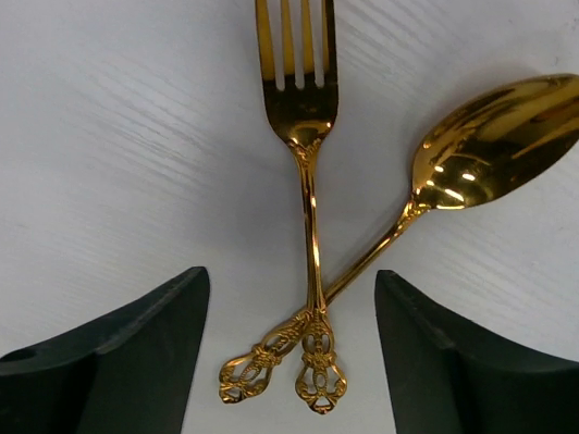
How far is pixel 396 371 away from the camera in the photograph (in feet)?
0.364

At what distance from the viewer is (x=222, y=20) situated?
0.141 m

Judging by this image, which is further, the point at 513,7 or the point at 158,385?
the point at 513,7

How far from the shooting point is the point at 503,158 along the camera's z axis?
139 millimetres

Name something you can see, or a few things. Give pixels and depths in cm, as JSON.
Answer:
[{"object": "gold fork", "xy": [299, 91], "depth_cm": 14.8}]

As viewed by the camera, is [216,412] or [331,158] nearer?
[331,158]

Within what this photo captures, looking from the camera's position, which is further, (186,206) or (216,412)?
(216,412)

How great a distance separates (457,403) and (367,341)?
14.0 centimetres

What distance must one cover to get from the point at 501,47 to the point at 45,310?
0.704 feet

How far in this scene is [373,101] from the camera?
153 millimetres

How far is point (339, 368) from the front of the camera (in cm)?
20.9

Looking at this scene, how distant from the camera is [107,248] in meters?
0.179

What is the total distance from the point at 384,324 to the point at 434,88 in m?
0.085

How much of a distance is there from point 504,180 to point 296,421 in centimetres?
16.4

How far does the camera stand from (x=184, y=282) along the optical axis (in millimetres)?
126

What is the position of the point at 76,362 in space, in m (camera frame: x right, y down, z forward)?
(-0.034, 0.023, 0.069)

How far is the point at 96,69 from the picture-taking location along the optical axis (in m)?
0.148

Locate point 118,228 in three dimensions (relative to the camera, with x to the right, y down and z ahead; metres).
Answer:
(-0.069, 0.005, 0.175)
